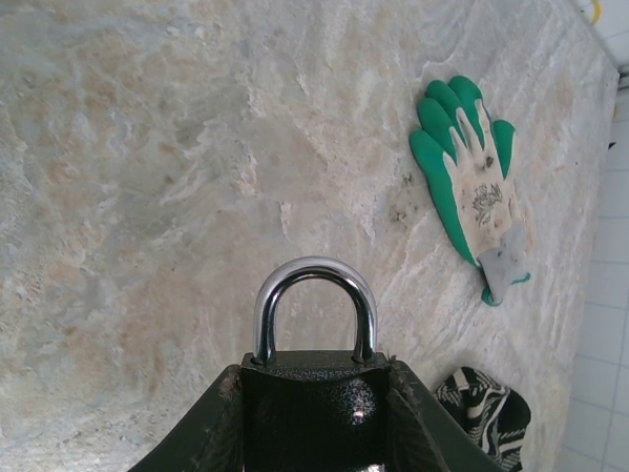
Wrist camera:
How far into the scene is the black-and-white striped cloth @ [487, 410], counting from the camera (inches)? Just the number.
15.5
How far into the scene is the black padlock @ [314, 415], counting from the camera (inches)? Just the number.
3.5
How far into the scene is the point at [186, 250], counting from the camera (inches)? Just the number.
9.4
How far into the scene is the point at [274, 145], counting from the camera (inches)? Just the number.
10.7
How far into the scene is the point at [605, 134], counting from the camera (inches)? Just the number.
23.2
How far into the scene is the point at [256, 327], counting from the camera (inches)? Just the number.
3.7
